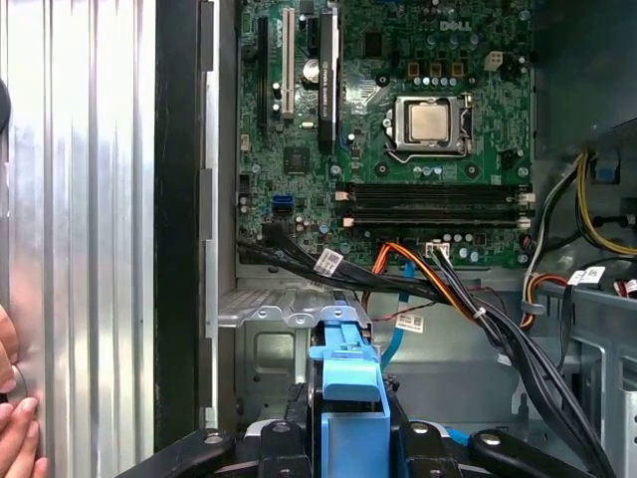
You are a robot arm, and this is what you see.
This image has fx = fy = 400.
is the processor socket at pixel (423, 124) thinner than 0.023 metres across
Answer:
no
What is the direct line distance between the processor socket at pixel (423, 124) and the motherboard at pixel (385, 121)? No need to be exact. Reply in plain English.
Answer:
roughly 0.03 metres
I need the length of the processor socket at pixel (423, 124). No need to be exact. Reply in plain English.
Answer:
Around 0.07 metres long.
